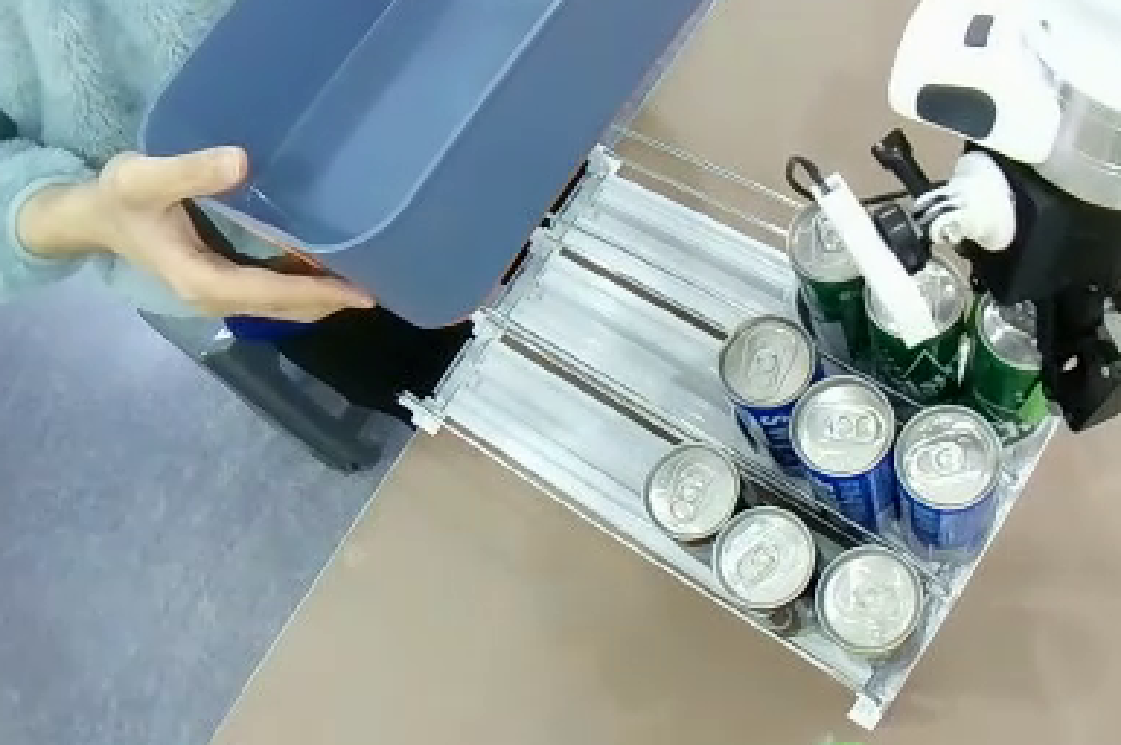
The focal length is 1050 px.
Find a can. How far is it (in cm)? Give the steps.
Location: (842, 417)
Edges: (796, 453), (889, 453)
Size in the image = 889 - 796 = 93 px
Real size ≈ 4.6 cm
Depth = focal length × real size / size in the image = 1050 × 4.6 / 93 = 51.9 cm
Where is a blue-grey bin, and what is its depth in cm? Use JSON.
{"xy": [441, 45], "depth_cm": 58.1}
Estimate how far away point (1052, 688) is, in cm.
54.4
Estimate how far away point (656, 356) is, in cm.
69.3
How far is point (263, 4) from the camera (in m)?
0.535
